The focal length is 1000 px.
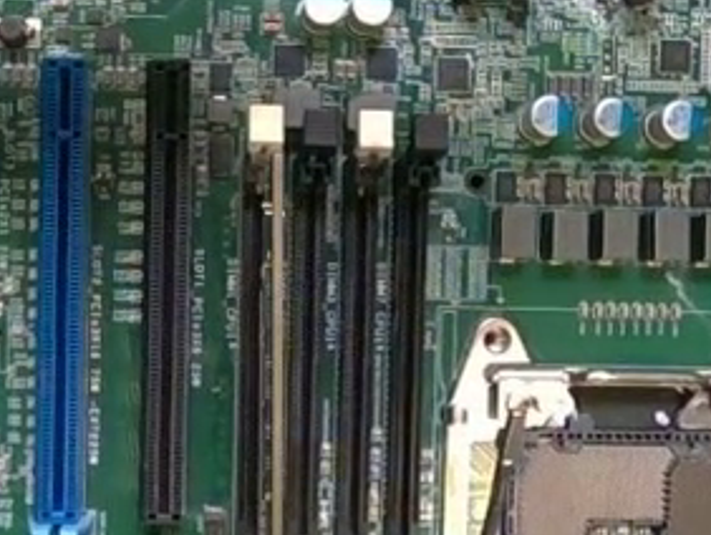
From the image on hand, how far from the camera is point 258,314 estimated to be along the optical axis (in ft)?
0.66

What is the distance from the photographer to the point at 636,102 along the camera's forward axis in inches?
8.59

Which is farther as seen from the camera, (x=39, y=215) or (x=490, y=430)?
(x=490, y=430)

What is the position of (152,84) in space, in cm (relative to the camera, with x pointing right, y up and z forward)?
(-3.9, 3.5, 19.1)

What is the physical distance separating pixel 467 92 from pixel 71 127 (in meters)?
0.08

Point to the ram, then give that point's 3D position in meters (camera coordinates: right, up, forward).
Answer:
(273,397), at (-0.016, -0.026, 0.195)

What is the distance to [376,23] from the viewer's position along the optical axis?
0.20m

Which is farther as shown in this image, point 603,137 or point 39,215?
point 603,137

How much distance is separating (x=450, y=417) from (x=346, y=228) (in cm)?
4.4

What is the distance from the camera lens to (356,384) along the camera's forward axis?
204 millimetres

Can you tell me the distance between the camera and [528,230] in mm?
208

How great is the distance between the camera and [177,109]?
7.58 inches

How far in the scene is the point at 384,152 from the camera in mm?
189

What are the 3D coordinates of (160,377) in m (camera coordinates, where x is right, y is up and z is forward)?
(-0.038, -0.022, 0.192)

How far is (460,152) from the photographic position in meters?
0.21

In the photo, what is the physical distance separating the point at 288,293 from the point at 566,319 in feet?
0.19

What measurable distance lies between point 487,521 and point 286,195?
0.08 meters
